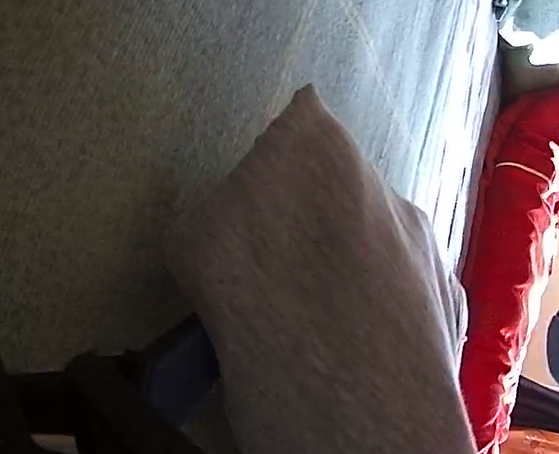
### Guess how far the point at x=31, y=148 is from the lens.
10.1cm

### I want to know how far the point at x=12, y=225 is from the point at x=241, y=120.
7.6cm

### Need depth of the point at x=502, y=17 from the camera.
72.6cm

### which one closer to camera, the point at x=289, y=131 or the point at x=384, y=14?
the point at x=289, y=131

### Tell me which of the point at x=12, y=225 and the point at x=241, y=120 sits nearer to the lens.
the point at x=12, y=225

